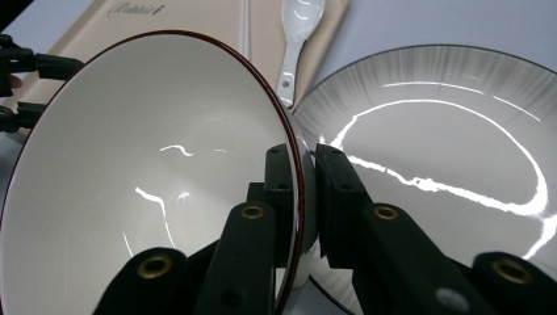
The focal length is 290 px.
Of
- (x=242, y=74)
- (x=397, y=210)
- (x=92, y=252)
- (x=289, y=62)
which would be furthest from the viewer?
(x=289, y=62)

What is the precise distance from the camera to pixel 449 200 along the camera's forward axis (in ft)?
0.574

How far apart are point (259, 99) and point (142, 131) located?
0.085 m

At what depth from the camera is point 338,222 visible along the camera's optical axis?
77mm

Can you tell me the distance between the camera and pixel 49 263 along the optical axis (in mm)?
142

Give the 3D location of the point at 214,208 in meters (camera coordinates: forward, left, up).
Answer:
(0.177, 0.039, -0.031)

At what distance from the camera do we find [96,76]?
0.448 feet

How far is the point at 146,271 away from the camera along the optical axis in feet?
0.185

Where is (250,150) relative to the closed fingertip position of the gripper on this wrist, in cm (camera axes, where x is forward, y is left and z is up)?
(5.2, 2.5, 1.1)

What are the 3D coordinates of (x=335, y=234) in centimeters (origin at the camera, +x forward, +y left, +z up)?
(7.8, -1.6, -2.1)

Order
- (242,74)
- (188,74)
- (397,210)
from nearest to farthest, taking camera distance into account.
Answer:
(397,210) < (242,74) < (188,74)

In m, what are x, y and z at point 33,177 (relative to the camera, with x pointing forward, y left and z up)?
(0.147, 0.127, -0.011)

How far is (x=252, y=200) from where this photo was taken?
0.289ft

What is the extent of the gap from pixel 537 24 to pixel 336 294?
24.9 cm

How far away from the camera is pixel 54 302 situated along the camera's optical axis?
0.131 meters

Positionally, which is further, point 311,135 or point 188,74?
point 311,135

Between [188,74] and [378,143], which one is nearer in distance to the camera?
[188,74]

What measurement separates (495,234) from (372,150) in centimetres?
8.6

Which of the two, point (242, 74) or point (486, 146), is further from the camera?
point (486, 146)

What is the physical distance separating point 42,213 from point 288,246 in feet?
0.476

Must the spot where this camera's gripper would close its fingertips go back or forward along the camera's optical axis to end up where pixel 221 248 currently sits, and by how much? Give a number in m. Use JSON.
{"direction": "back", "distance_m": 0.053}

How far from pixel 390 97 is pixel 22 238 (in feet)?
0.768

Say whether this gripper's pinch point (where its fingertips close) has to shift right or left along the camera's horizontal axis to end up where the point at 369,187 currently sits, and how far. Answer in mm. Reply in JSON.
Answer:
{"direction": "right", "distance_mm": 54}

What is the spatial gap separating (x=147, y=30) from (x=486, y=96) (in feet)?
1.196

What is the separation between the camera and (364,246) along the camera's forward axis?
0.068 metres

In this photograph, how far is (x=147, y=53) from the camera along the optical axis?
123 mm

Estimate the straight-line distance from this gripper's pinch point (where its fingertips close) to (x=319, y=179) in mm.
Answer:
22
